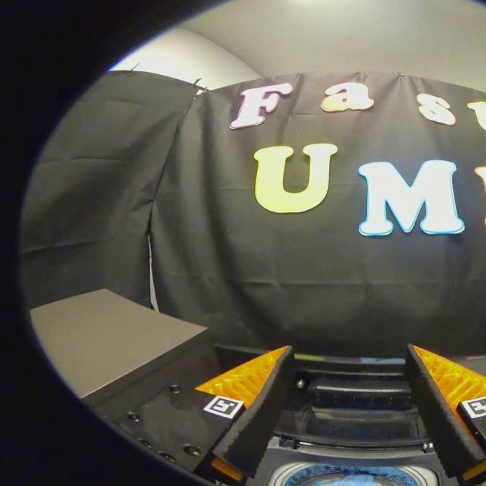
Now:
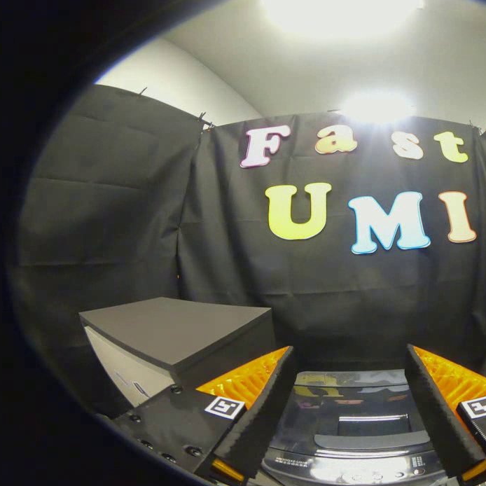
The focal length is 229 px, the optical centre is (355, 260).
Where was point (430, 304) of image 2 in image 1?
[453, 308]
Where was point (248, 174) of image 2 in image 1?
[237, 135]
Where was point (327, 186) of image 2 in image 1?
[332, 148]
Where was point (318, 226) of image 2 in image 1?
[318, 197]
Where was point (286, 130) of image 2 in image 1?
[288, 88]
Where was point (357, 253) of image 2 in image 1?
[366, 234]
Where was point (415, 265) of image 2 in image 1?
[442, 257]
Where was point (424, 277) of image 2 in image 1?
[452, 274]
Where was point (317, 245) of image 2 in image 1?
[314, 221]
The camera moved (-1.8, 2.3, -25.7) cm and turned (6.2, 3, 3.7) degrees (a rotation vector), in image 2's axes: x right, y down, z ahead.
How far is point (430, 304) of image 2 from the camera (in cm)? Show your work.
Match in image 1: (453, 308)
Lens distortion: too large to triangulate
Depth ≈ 101.2 cm
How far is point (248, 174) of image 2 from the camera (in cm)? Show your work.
Match in image 1: (237, 135)
Lens distortion: too large to triangulate
Depth ≈ 106.0 cm
